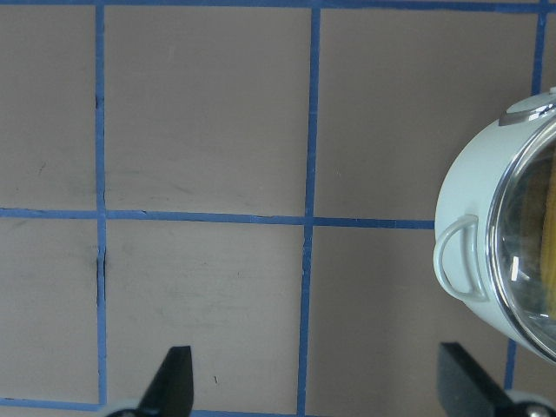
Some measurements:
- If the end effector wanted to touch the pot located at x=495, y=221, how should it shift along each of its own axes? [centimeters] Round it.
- It needs 16 cm to the right, 3 cm up and 16 cm forward.
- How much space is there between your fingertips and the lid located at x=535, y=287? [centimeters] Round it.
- Distance is 33 cm.
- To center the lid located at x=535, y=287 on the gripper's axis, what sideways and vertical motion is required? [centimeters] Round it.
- In gripper coordinates, pointing the fingers straight at the lid located at x=535, y=287 calls for a shift of 24 cm to the right and 4 cm down.
